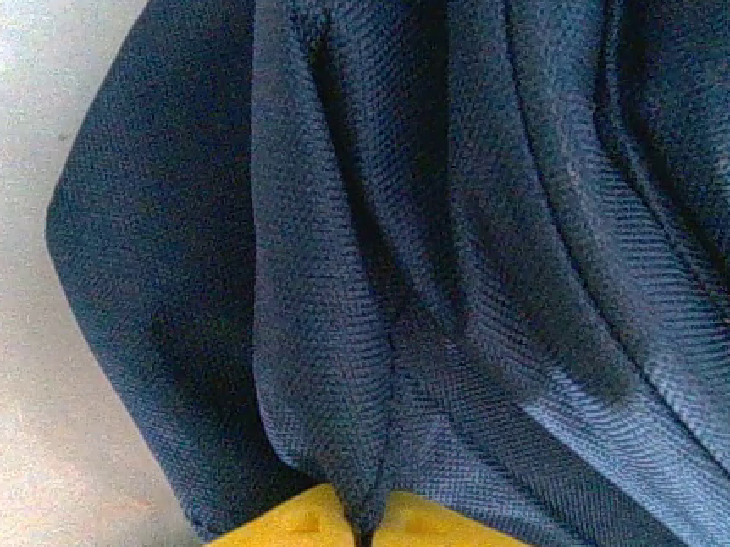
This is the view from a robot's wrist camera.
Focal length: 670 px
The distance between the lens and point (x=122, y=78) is 10.9 centimetres.
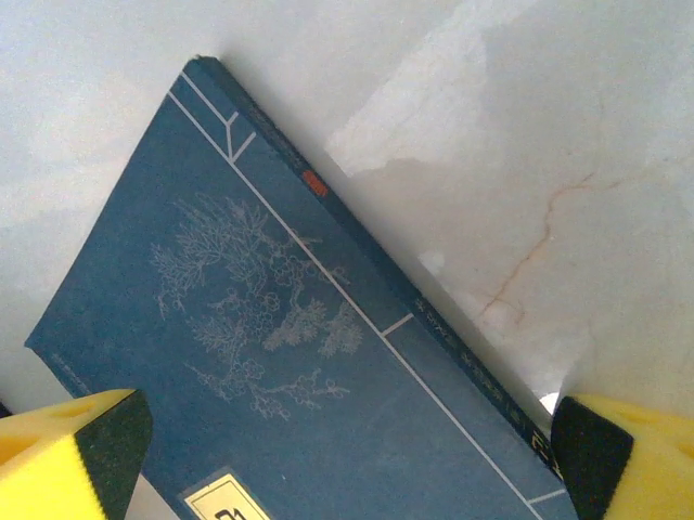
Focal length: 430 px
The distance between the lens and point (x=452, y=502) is 10.0 centimetres.
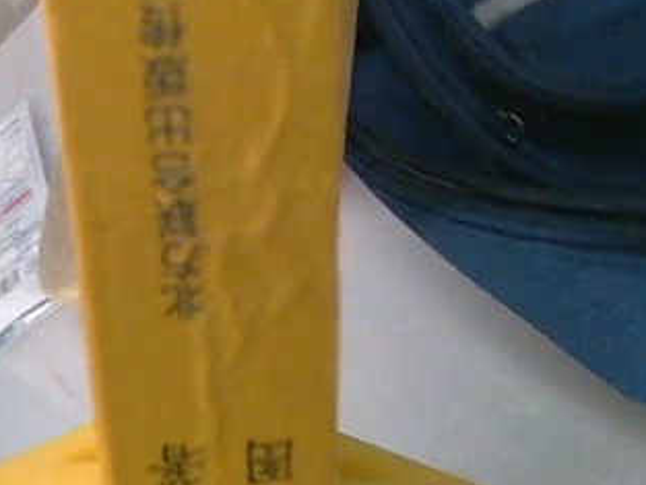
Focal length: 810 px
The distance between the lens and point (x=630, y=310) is 20.8 centimetres.
